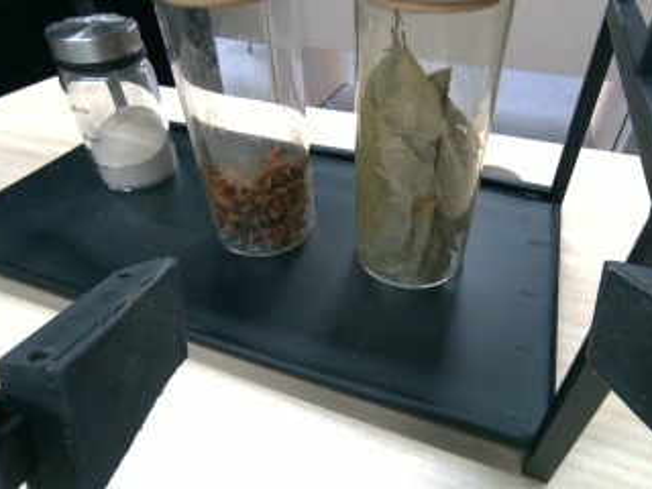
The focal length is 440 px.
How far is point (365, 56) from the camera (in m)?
0.18
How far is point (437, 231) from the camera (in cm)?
22.6
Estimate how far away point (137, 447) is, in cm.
19.2
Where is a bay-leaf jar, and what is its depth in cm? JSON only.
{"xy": [428, 43], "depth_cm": 16.8}
